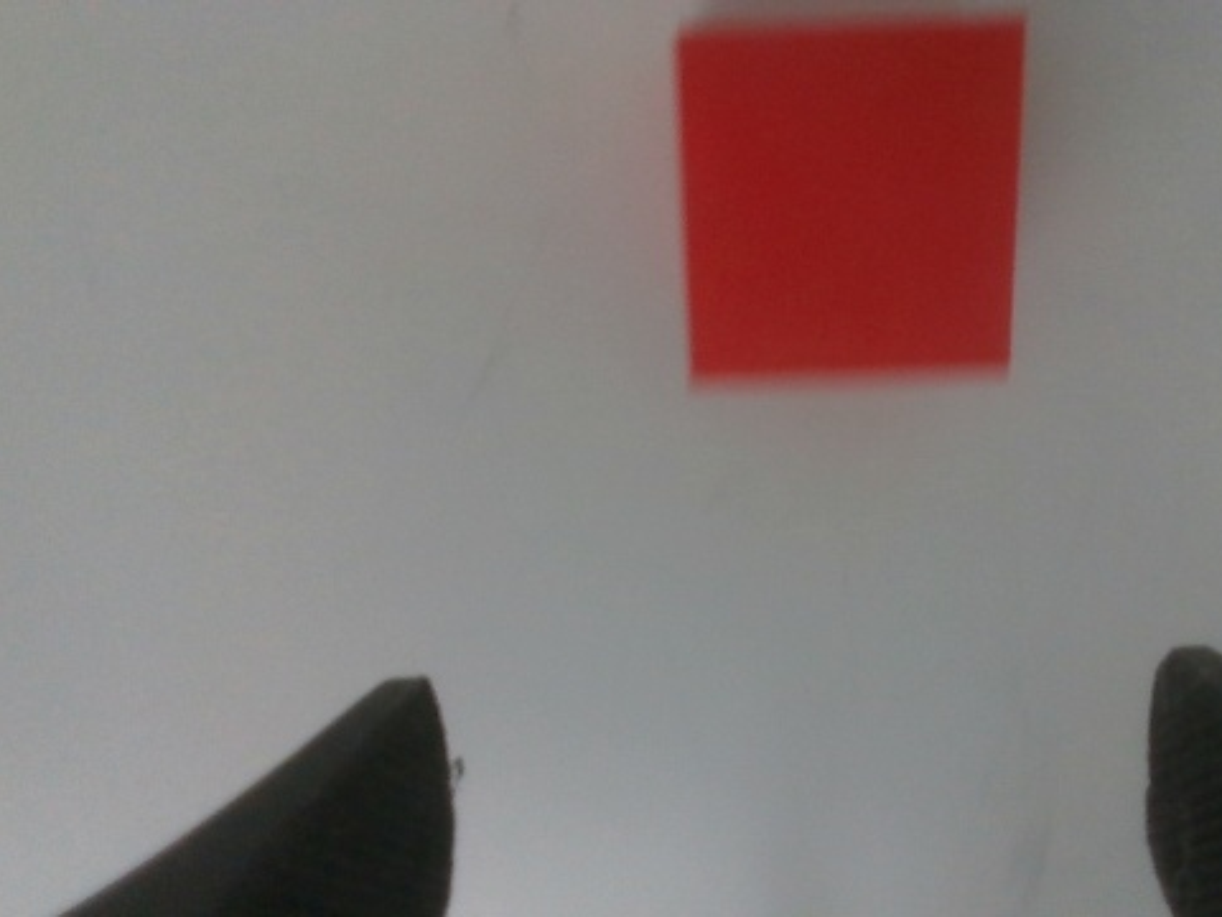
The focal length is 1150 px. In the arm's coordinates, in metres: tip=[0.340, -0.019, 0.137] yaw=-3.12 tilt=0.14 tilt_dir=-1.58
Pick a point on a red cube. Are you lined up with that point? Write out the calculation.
Red cube: at (849, 115)
Going straight down, the gripper lands at: (795, 474)
Gap right in the picture: about 0.009 m
Gap up in the picture: about 0.064 m
Picture right, in the arm's axes = (cos(yaw), sin(yaw)) = (cos(-3.12), sin(-3.12)) = (-1.000, -0.022)
Picture up, in the arm's axes = (-sin(yaw), cos(yaw)) = (0.022, -1.000)
Move = gap right * picture right + gap up * picture up = 0.009 * (-1.000, -0.022) + 0.064 * (0.022, -1.000) = (-0.008, -0.064) m
New position = tip + move = (0.340, -0.019) + (-0.008, -0.064) = (0.332, -0.083) m
Length of the move = sqrt((-0.008)^2 + (-0.064)^2) = 0.064 m
Lined up (within 0.02 m)? 0.064 >= 0.02, so no
